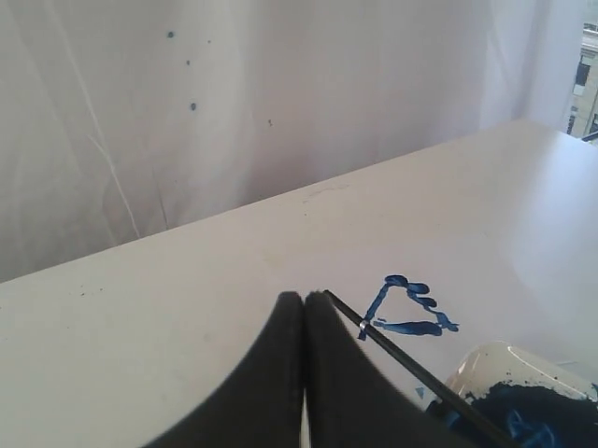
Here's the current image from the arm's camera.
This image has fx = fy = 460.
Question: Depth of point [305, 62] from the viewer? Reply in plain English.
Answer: Close to 71.0 centimeters.

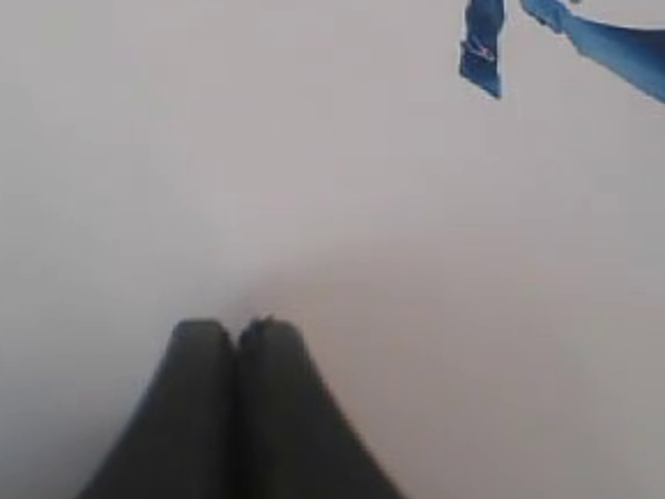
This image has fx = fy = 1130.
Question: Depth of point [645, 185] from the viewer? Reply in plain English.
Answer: Close to 18.8 centimeters.

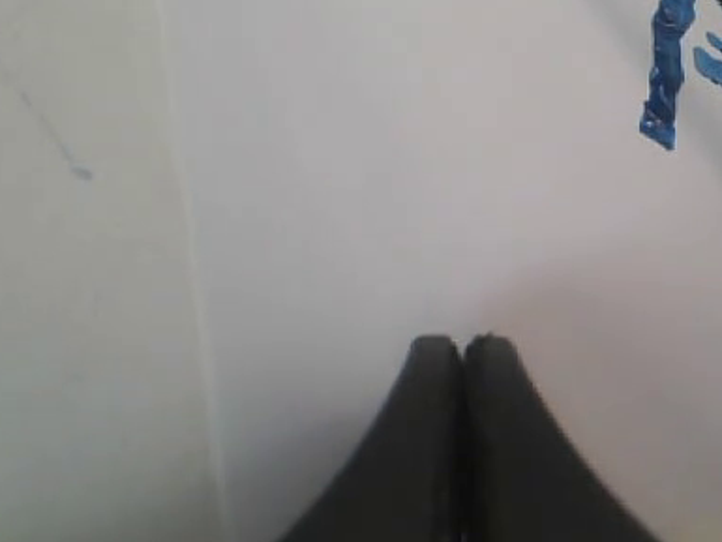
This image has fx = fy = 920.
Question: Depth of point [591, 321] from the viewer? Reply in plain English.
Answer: Close to 14.5 centimeters.

